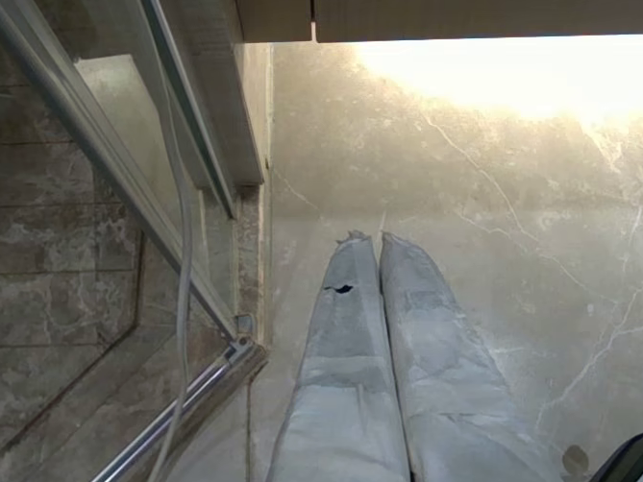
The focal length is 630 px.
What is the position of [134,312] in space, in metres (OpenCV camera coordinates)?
(-0.199, 0.077, 0.649)

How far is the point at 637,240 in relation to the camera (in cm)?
70.1

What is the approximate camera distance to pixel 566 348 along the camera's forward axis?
65.6 cm

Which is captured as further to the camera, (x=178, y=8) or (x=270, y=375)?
(x=270, y=375)

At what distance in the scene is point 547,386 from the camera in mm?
641

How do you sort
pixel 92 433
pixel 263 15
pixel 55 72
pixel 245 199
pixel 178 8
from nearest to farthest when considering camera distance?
pixel 55 72 < pixel 178 8 < pixel 263 15 < pixel 92 433 < pixel 245 199

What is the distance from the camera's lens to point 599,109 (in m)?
0.765

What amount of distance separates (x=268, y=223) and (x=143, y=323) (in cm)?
17.4

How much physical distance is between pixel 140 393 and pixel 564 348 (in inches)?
17.36

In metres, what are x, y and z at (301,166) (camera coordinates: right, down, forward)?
(-0.027, -0.085, 0.747)

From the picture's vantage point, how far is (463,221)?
715 millimetres

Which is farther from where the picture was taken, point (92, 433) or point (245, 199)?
point (245, 199)

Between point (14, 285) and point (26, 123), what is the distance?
200mm

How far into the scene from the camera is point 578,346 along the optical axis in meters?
0.656

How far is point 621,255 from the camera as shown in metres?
0.695

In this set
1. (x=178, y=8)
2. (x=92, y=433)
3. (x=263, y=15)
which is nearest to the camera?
(x=178, y=8)

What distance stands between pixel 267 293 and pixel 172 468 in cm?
20.2

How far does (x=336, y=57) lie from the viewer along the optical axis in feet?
2.629

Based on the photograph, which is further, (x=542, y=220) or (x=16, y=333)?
(x=542, y=220)

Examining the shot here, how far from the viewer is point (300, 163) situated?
74.8cm

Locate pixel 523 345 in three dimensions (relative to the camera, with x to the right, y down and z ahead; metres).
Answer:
(0.213, 0.112, 0.659)

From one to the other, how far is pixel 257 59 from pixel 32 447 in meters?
0.431

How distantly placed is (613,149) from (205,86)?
49.7 centimetres
